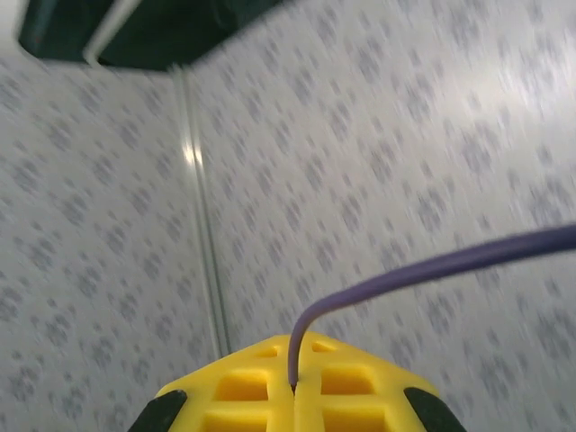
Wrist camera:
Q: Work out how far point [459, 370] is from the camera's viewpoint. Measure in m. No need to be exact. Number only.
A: 0.42
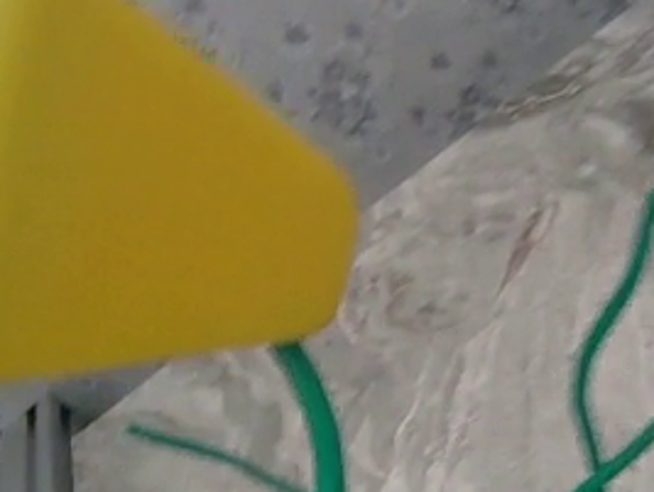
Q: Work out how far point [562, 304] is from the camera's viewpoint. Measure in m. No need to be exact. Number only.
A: 0.38
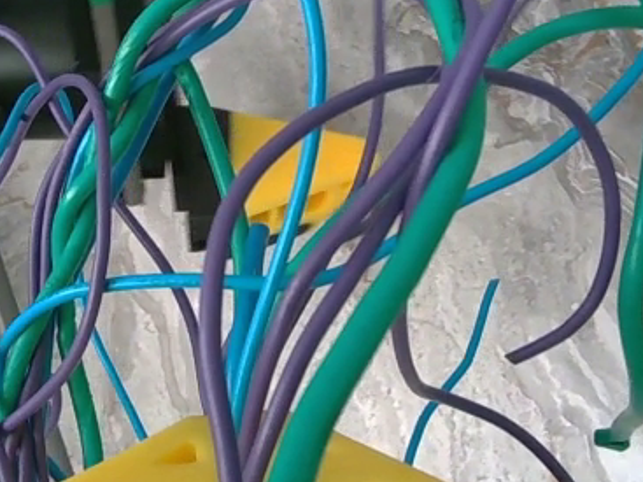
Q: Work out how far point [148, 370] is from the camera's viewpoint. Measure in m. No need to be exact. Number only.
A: 0.33
